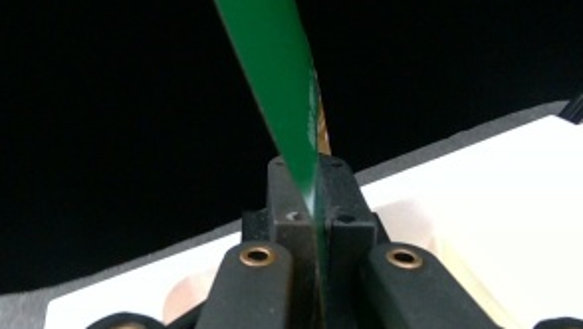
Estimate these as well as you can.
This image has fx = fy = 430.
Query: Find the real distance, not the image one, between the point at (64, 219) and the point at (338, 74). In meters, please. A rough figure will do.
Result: 0.72 meters
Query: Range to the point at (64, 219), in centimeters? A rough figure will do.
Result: 98 centimeters
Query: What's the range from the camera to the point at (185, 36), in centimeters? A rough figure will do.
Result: 80 centimeters
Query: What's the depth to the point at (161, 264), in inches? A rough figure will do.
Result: 15 inches
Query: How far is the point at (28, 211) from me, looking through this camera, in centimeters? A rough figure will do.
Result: 95 centimeters
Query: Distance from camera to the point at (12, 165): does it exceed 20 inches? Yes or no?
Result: yes
